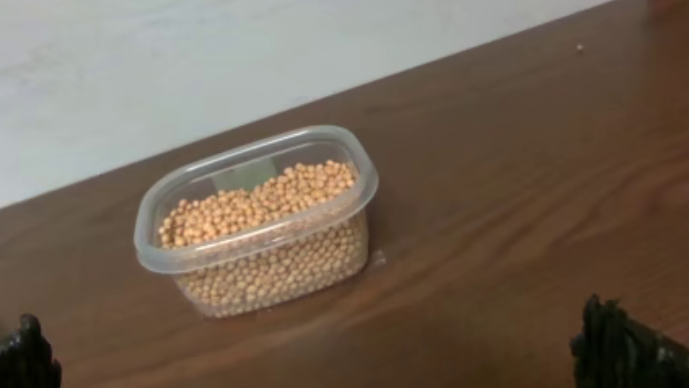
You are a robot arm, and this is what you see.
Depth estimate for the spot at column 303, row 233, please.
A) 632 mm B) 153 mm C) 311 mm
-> C
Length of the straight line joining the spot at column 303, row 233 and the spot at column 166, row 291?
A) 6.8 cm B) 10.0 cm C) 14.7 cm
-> C
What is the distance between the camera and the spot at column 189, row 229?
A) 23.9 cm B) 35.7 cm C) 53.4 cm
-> B
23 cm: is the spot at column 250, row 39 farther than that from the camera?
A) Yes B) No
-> A
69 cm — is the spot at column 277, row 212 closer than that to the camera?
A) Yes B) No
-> A
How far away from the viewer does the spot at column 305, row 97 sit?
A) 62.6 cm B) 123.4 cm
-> A
